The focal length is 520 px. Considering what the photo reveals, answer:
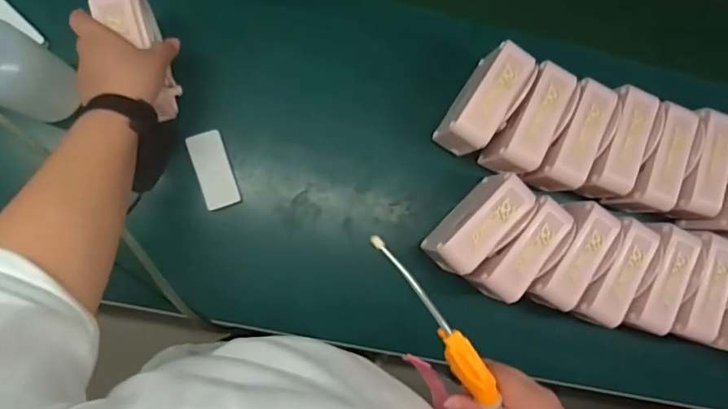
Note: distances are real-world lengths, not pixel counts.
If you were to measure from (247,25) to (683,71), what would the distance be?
573 millimetres

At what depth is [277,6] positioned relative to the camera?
699 millimetres

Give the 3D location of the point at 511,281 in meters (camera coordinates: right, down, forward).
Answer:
(0.163, 0.085, 0.579)

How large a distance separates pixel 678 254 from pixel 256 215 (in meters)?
0.50

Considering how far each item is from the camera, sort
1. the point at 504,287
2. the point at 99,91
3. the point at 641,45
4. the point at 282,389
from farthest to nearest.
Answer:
the point at 641,45, the point at 504,287, the point at 99,91, the point at 282,389

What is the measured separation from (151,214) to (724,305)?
716 millimetres

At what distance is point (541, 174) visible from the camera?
1.990ft

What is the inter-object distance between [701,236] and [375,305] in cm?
39.6

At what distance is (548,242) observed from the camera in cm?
58.6

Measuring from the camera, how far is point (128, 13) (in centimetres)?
54.2

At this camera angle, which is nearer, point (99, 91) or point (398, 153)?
point (99, 91)

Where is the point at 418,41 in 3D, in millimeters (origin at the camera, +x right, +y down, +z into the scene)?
(76, -230, 738)

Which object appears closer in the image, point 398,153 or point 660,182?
point 660,182

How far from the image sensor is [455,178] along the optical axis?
2.249 ft

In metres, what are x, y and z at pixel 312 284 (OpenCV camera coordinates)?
(-0.067, 0.104, 0.682)

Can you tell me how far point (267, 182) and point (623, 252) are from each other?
1.397 feet

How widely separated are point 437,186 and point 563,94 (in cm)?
18.8

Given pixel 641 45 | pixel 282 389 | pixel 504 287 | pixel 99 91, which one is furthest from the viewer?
pixel 641 45

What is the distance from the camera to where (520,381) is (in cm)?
44.1

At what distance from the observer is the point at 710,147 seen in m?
0.62

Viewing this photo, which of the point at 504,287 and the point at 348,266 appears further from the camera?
the point at 348,266

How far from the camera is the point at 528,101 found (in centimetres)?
59.2

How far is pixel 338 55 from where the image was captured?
73.1cm
